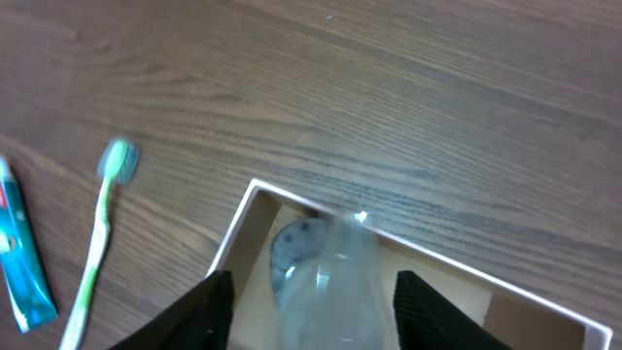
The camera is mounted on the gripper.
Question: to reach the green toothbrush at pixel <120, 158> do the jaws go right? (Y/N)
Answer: N

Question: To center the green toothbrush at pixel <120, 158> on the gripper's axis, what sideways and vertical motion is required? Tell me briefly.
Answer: Go 16.0 centimetres to the left and 2.7 centimetres down.

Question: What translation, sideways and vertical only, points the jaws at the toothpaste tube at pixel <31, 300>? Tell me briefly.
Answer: About 22.5 centimetres to the left and 12.8 centimetres down.

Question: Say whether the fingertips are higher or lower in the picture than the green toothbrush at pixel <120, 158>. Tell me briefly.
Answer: In the picture, the fingertips appear lower than the green toothbrush at pixel <120, 158>.

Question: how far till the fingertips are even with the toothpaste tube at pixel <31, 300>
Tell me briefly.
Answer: Approx. 11.4 centimetres.

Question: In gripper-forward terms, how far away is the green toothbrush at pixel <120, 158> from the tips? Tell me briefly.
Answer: Still 17.3 centimetres.

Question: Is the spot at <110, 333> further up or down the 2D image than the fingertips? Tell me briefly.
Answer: In the 2D image, the spot at <110, 333> appears further down.

